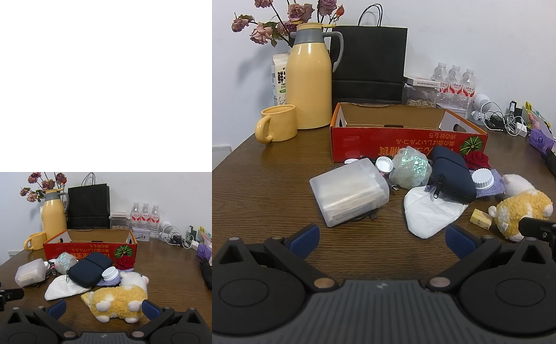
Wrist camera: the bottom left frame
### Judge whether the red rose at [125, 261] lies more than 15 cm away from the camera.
yep

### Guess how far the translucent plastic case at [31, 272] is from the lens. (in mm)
~249 mm

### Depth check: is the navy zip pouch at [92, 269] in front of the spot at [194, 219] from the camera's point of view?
yep

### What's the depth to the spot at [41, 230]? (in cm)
~86.3 cm

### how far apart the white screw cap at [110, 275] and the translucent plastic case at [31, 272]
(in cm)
~20.1 cm

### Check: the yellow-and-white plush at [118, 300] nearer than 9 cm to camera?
nope

